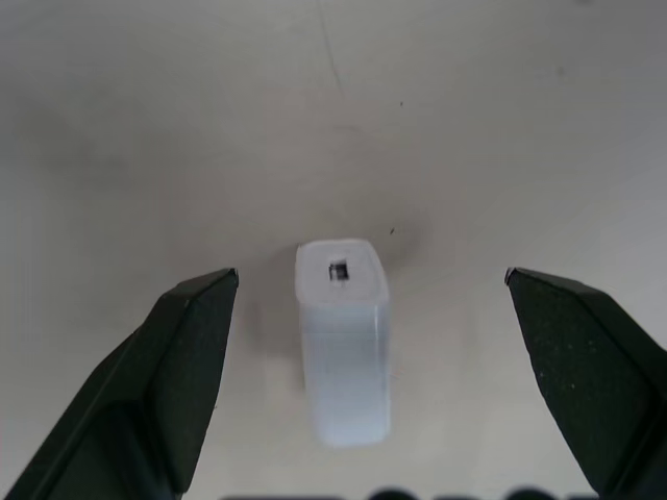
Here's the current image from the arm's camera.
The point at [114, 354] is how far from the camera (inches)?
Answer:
I'd estimate 2.6 inches.
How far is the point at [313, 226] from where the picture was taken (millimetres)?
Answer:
131 millimetres, roughly.
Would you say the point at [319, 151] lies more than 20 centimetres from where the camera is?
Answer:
no
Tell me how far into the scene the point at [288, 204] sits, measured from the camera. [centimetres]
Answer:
Roughly 12.7 centimetres.
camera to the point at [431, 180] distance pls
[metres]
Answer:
I'd estimate 0.128 metres.
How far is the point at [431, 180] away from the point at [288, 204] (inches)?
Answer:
That's roughly 1.8 inches.
